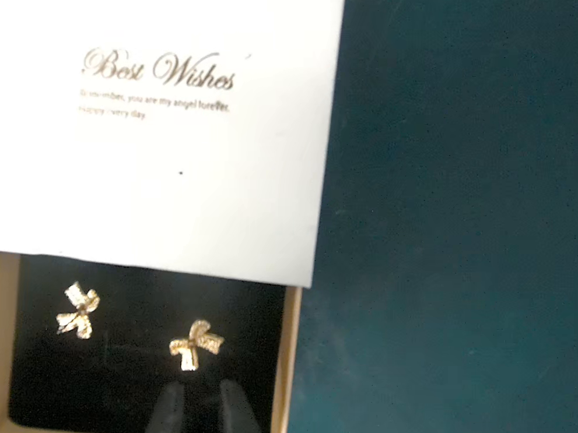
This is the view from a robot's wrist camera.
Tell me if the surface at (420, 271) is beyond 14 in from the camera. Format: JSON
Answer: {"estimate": false}
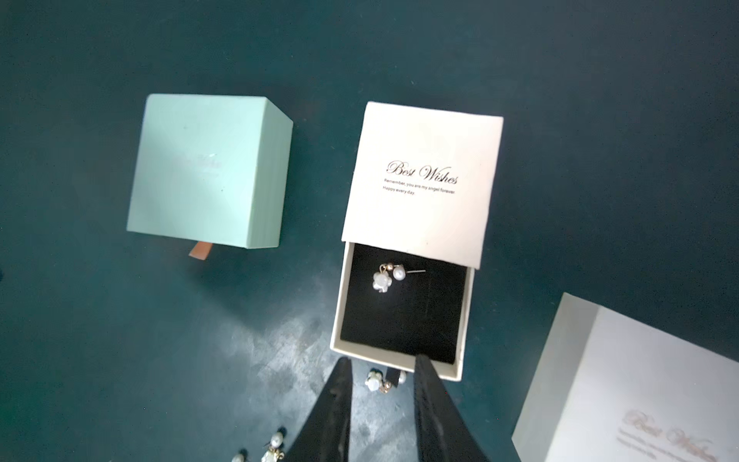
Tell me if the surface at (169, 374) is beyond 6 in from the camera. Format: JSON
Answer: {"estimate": true}
